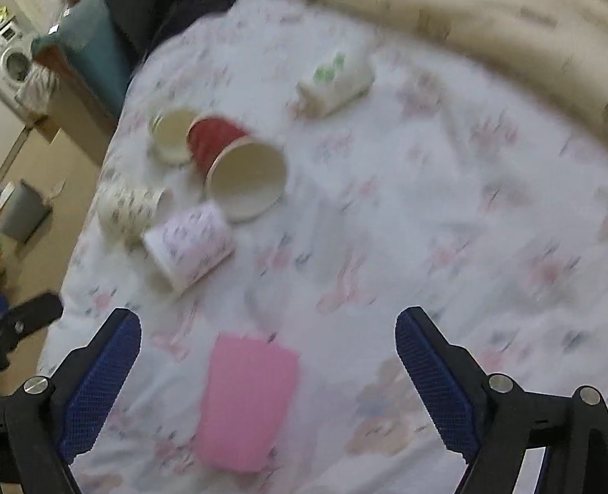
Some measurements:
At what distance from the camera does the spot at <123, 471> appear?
The camera sees the spot at <123, 471> at a depth of 24.5 cm.

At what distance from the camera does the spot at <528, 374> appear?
The camera sees the spot at <528, 374> at a depth of 21.6 cm.

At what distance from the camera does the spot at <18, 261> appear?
The camera sees the spot at <18, 261> at a depth of 123.3 cm.

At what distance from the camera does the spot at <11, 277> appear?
The camera sees the spot at <11, 277> at a depth of 119.4 cm.

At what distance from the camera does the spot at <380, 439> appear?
The camera sees the spot at <380, 439> at a depth of 22.4 cm.

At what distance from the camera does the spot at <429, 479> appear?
The camera sees the spot at <429, 479> at a depth of 19.8 cm.

